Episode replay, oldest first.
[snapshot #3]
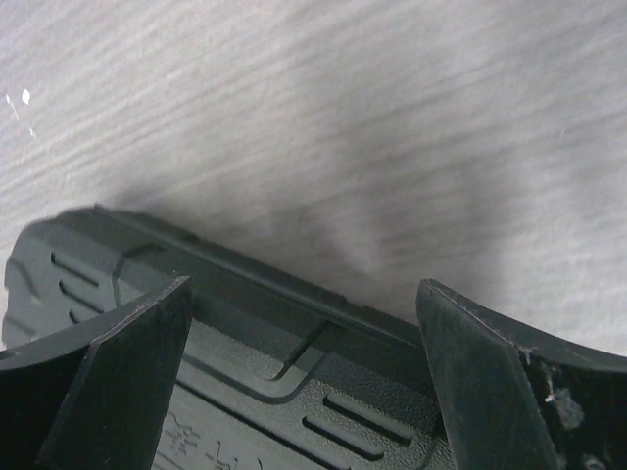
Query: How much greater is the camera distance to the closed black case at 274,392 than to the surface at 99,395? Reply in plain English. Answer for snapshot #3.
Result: The range offset of the closed black case at 274,392 beyond the surface at 99,395 is 0.060 m.
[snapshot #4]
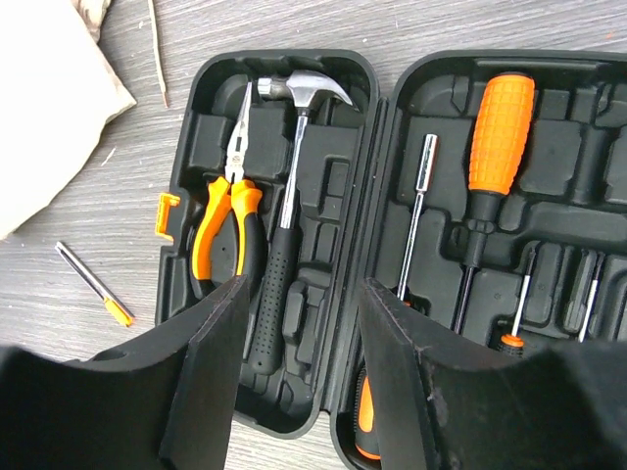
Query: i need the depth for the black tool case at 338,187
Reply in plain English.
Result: Measured from the camera, the black tool case at 338,187 is 0.251 m away.
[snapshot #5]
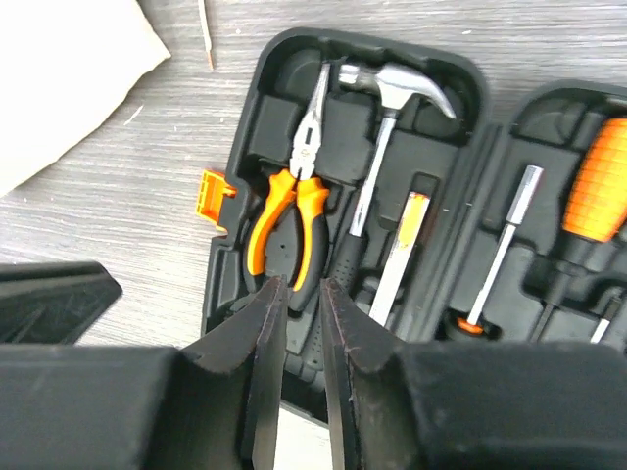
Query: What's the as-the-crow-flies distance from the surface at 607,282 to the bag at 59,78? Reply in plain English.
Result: Straight-line distance, the surface at 607,282 to the bag at 59,78: 0.417 m.
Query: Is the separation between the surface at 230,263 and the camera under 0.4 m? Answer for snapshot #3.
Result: yes
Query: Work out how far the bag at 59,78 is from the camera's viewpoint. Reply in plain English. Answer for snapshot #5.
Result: The camera is separated from the bag at 59,78 by 0.313 m.
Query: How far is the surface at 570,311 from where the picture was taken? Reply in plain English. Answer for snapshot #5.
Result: The camera sees the surface at 570,311 at a depth of 0.216 m.
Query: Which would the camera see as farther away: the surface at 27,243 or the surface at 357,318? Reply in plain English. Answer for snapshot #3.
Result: For the surface at 27,243 versus the surface at 357,318, the deeper object is the surface at 27,243.
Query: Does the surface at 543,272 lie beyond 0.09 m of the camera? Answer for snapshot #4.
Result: yes
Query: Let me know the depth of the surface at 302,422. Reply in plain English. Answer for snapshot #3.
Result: The depth of the surface at 302,422 is 0.141 m.
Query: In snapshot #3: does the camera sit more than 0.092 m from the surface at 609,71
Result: yes
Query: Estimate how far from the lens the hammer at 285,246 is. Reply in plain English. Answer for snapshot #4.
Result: The estimated depth of the hammer at 285,246 from the camera is 0.265 m.
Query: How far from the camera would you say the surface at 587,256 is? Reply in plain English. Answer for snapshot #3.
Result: Looking through the camera, the surface at 587,256 is about 0.154 m away.
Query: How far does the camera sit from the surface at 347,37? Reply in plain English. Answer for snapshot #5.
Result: As far as I can tell, the surface at 347,37 is 0.219 m from the camera.
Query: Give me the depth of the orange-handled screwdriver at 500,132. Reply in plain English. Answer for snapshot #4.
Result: Relative to the camera, the orange-handled screwdriver at 500,132 sits at a depth of 0.202 m.
